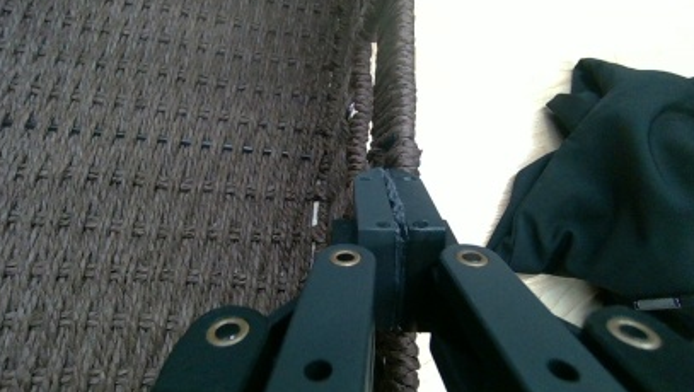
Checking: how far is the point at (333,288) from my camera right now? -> 6.6 cm.
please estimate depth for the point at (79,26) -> 22.5 cm.
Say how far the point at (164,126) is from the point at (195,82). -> 3.5 cm.
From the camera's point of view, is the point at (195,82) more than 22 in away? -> No.
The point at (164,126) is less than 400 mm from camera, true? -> Yes.
